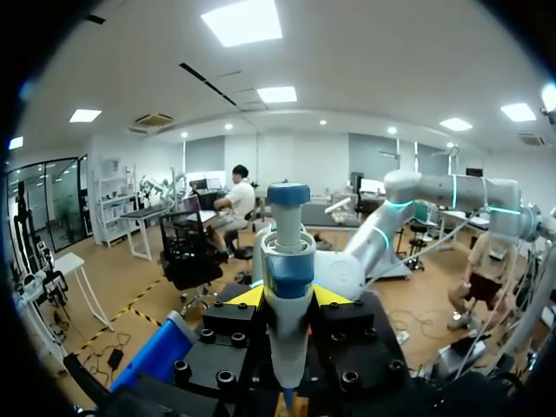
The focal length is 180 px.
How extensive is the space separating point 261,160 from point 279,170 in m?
0.63

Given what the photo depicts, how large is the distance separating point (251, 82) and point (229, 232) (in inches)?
84.77

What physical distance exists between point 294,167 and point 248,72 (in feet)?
11.21

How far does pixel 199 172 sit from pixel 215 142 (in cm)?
114.2

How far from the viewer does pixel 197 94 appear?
220.5 centimetres

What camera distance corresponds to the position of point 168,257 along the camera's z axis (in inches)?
54.11

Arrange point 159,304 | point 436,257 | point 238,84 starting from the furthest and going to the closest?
point 436,257 > point 238,84 > point 159,304

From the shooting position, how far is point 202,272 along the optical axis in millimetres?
1419

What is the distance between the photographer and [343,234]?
3.74m

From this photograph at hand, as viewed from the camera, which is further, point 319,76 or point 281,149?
point 281,149

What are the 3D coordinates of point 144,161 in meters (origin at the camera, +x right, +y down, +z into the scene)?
(-3.982, -1.570, 3.868)

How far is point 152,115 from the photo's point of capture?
8.156ft

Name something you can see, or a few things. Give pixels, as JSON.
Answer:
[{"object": "pipette", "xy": [287, 261]}]

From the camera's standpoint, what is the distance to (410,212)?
504mm

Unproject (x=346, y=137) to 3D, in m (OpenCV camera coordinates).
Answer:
(1.721, -2.294, 4.791)

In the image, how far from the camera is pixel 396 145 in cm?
466.6

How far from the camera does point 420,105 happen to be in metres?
2.11

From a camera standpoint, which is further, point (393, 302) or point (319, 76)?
point (319, 76)
